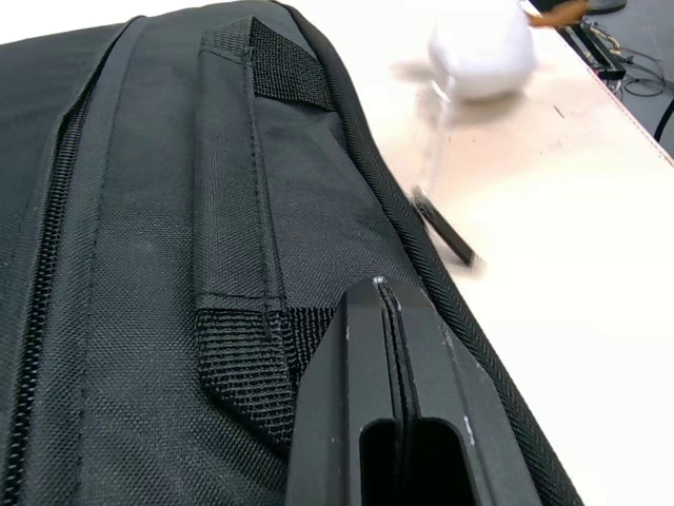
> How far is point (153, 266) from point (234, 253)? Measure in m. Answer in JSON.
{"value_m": 0.02}
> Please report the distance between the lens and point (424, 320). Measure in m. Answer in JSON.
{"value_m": 0.07}
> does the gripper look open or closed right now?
closed
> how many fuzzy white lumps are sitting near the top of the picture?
one
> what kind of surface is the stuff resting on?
a pale, light-coloured tabletop
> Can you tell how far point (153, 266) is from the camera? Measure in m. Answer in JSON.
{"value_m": 0.10}
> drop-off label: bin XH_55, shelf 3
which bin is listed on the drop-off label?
XH_55
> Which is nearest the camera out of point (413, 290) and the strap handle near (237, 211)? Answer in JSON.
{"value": "point (413, 290)"}
